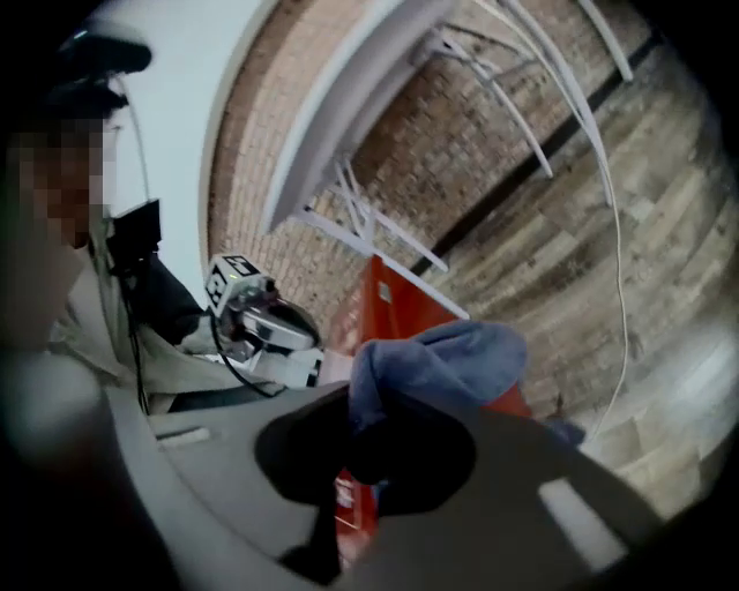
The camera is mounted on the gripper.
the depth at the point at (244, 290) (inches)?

8.8

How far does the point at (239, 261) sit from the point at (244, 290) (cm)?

5.2

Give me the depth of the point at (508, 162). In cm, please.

59.1

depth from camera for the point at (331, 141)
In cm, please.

28.8

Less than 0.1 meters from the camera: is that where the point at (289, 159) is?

no

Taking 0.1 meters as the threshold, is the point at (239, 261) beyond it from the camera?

yes

